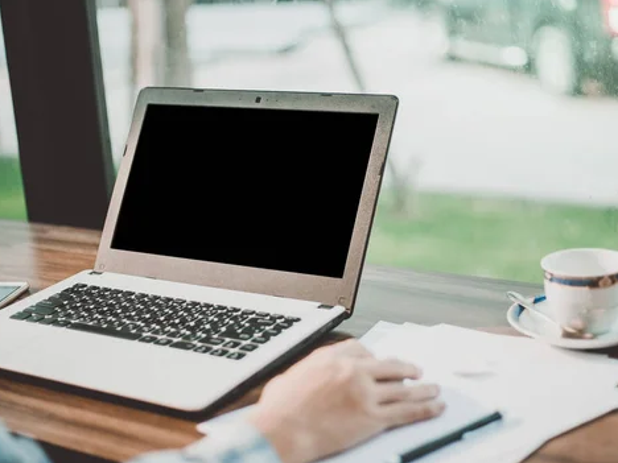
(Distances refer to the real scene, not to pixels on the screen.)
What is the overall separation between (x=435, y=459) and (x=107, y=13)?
4.37 ft

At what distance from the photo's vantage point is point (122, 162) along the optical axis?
1.34 meters

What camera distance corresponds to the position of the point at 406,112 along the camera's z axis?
246cm

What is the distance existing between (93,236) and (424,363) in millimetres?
853

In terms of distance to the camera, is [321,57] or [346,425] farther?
[321,57]

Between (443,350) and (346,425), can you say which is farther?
(443,350)

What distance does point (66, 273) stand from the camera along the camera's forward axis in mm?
1432

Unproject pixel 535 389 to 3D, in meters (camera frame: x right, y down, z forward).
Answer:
(0.23, 0.16, 0.92)

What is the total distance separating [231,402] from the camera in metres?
0.94

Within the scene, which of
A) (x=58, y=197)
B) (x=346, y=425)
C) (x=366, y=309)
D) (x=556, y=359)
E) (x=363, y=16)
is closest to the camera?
(x=346, y=425)

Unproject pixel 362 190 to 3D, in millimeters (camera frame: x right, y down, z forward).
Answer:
(68, -52, 1134)

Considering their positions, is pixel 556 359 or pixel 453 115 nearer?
pixel 556 359

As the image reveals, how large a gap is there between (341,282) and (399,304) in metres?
0.13

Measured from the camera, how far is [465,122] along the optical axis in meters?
2.38

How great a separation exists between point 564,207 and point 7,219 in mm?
1330

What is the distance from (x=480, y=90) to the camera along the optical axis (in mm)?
2374

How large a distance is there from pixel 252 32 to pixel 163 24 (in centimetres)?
21

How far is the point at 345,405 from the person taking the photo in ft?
2.78

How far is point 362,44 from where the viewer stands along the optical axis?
2.28 metres

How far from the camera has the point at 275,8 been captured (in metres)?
2.01

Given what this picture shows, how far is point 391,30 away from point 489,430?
1601mm

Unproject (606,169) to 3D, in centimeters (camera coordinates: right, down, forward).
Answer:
(61, -13, 182)

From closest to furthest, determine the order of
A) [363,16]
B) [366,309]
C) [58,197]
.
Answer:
[366,309] → [58,197] → [363,16]
